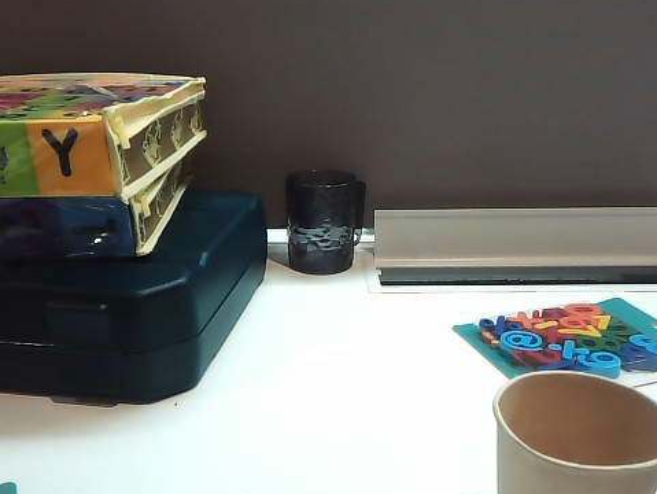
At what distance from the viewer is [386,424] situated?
0.415m

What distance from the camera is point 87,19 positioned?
655mm

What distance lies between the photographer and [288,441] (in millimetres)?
399

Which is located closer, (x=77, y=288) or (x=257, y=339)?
(x=77, y=288)

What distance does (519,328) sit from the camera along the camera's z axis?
0.522m

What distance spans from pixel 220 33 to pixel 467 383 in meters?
0.438

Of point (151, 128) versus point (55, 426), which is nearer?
point (55, 426)

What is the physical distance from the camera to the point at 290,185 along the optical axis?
2.167 ft

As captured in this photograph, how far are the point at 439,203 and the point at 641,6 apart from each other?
283 mm

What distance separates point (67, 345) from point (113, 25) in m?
0.379

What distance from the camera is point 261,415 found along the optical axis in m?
0.425

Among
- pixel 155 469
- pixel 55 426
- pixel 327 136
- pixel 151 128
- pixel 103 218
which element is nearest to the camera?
pixel 155 469

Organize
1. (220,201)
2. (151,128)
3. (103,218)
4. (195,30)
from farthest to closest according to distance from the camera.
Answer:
(195,30)
(220,201)
(151,128)
(103,218)

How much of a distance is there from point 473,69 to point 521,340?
12.57 inches

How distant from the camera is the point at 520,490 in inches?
10.26

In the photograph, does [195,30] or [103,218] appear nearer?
[103,218]

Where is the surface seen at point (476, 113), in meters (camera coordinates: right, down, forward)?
(0.163, -0.147, 0.698)

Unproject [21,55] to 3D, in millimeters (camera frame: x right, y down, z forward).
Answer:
(-324, -201, 666)

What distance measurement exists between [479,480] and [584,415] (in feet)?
0.300

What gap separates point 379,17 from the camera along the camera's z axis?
2.167 feet

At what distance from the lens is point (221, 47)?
667 millimetres

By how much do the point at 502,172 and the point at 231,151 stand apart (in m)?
0.310

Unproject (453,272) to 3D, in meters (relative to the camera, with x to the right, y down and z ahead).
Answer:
(0.136, 0.028, 0.678)
